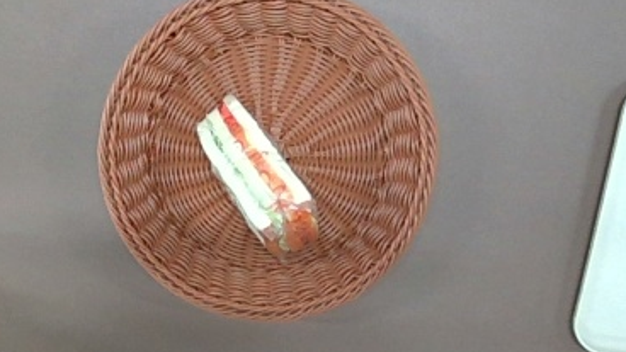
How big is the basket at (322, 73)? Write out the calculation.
True span ≈ 29.0 cm
Edge pixels: (148, 270), (387, 31)
Span in pixels = √((387 − 148)² + (270 − 31)²) = 338 px
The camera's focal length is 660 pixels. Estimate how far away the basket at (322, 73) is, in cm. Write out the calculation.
Distance from the camera = focal length × true span ÷ span in pixels = 660 × 29.0 ÷ 338 = 56.6 cm
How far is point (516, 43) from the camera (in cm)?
59.1
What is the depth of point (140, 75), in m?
0.571
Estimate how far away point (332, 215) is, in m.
0.618
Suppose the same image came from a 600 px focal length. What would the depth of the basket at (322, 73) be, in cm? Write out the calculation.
Distance from the camera = focal length × true span ÷ span in pixels = 600 × 29.0 ÷ 338 = 51.5 cm
